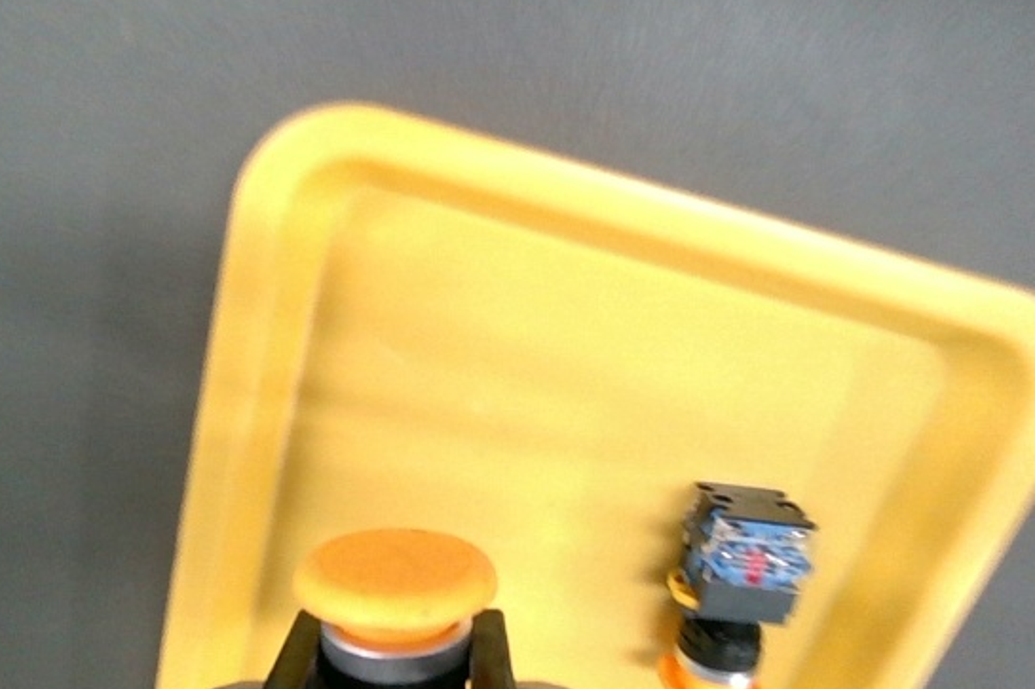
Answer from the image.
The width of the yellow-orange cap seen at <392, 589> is 3.9 cm.
